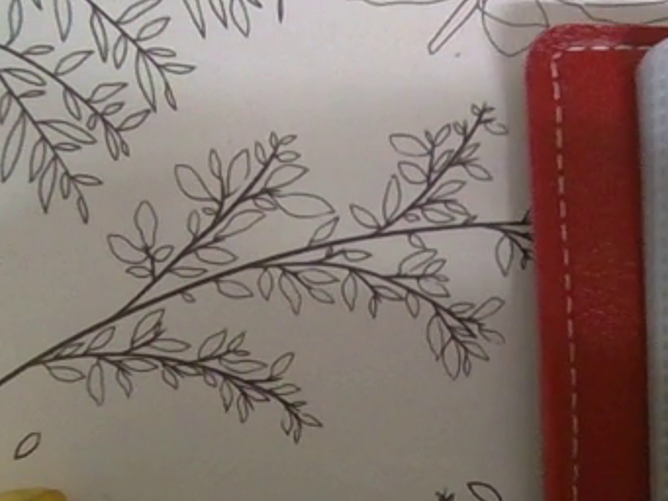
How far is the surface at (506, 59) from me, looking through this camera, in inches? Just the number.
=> 3.9
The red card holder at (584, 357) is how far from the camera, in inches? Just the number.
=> 3.7
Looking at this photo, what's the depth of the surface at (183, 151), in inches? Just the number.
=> 4.0
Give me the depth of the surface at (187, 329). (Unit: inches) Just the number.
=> 3.9
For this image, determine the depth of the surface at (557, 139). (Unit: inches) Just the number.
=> 3.7
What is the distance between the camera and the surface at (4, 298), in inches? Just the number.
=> 4.0
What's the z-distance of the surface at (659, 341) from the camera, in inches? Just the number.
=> 3.6
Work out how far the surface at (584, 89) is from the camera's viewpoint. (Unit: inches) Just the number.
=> 3.7
